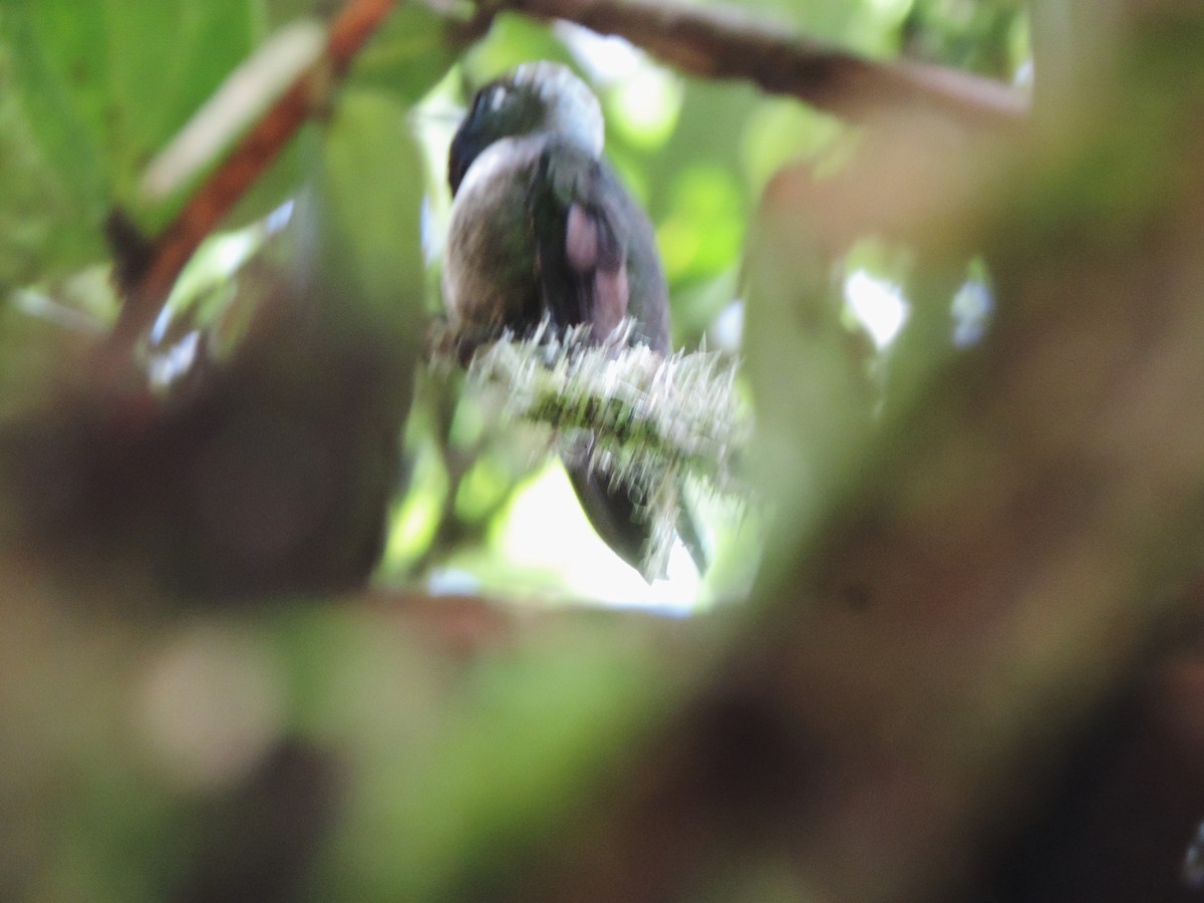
Input: Tell me the width of the hummingbird in the real world. In cm, please. Roughly is fine.
Output: Something like 4 centimeters.
Input: Estimate the camera's range to the hummingbird. In cm, please. Roughly is fine.
Output: About 23 centimeters.
